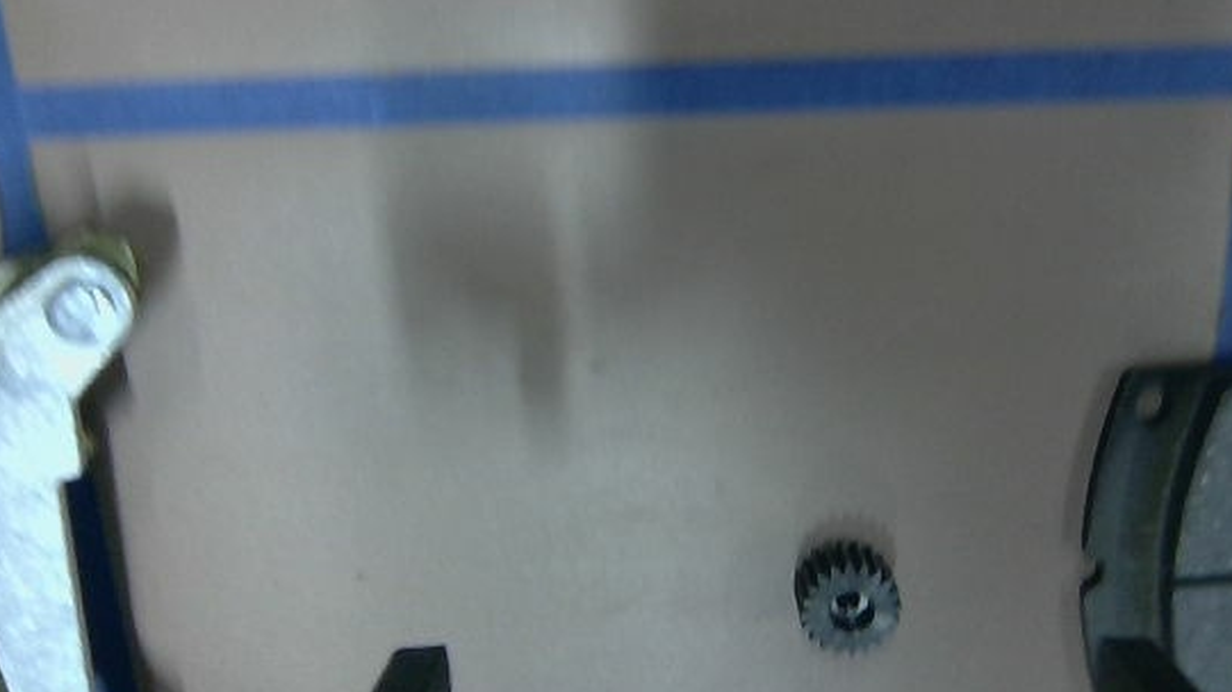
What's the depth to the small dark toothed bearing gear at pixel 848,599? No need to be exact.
The depth is 23 centimetres.
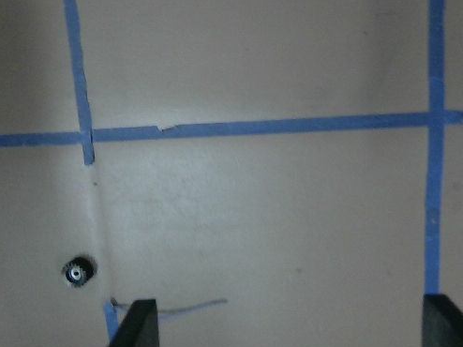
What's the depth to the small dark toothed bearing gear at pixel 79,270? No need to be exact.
The depth is 34 centimetres.
